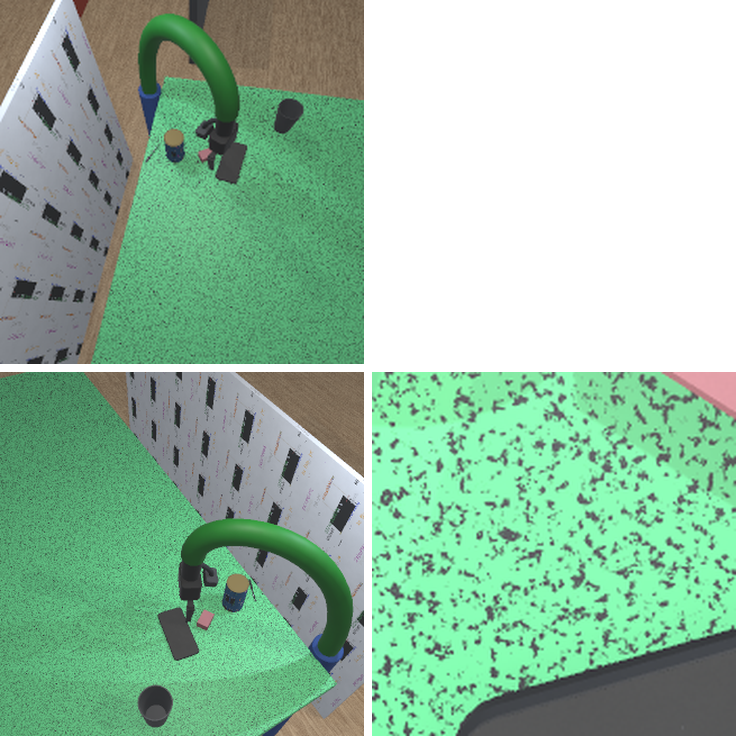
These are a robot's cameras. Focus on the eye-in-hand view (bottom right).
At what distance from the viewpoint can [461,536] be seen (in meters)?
0.193

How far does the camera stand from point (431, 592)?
19.5 centimetres

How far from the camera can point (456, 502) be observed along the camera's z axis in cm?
19.1

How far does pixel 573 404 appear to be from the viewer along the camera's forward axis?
187 millimetres
